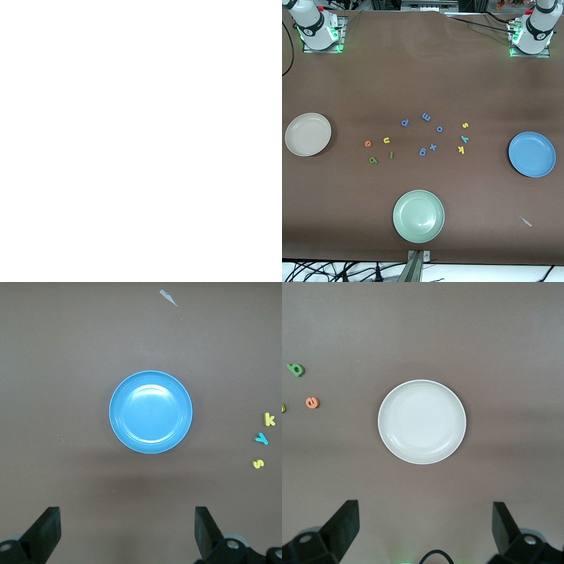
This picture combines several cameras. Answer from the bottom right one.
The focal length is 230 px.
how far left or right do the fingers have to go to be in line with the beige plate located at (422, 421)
3.4 centimeters to the left
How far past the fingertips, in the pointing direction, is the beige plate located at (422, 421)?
~37.5 centimeters
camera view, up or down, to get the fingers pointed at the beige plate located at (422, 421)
up
